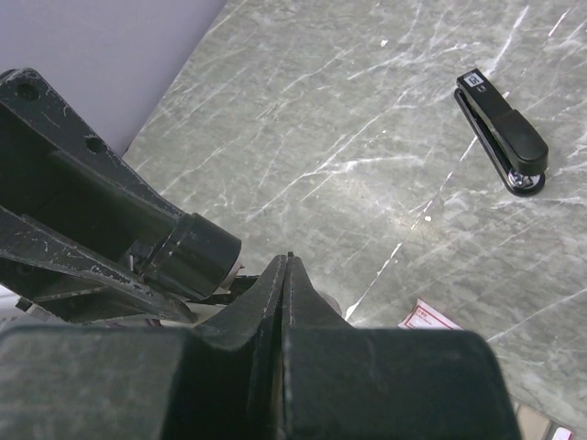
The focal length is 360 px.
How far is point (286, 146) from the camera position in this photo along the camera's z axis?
51.9 cm

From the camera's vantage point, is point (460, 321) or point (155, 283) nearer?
point (155, 283)

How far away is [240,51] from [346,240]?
1.246 ft

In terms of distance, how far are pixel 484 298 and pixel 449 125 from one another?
8.04 inches

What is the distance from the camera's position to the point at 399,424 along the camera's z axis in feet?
0.094

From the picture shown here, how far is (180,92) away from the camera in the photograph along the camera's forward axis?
2.104 feet

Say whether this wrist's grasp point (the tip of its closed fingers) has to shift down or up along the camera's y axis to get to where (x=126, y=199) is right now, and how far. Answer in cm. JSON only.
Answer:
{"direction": "up", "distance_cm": 2.7}

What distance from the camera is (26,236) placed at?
0.141 m

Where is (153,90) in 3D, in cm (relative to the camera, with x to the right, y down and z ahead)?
(-27.8, -24.2, 67.9)

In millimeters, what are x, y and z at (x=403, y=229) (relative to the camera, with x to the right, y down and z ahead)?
(121, 13, 424)

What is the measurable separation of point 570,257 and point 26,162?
0.435m

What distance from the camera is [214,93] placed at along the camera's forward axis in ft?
1.986

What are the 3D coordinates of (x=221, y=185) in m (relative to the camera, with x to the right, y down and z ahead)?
(-0.120, -0.050, 0.550)

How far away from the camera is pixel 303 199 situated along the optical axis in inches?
19.20

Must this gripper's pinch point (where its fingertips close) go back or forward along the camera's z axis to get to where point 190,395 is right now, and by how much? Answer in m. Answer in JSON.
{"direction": "back", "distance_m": 0.114}

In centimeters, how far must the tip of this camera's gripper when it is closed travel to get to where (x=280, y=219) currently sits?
34.6

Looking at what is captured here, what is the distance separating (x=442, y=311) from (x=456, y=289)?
28 mm

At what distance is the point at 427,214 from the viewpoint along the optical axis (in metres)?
0.416

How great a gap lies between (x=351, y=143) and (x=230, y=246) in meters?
0.373

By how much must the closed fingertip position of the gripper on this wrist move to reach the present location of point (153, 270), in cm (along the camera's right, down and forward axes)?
(-5.0, 0.1, -1.4)

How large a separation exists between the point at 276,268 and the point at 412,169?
350 mm

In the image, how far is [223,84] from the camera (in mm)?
602

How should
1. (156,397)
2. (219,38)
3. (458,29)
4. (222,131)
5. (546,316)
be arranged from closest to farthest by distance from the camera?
(156,397)
(546,316)
(458,29)
(222,131)
(219,38)

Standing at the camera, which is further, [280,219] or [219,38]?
[219,38]

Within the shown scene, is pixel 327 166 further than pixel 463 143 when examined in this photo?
Yes

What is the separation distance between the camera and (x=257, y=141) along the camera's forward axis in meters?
0.543

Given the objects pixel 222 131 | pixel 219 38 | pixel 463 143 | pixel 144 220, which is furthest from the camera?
pixel 219 38
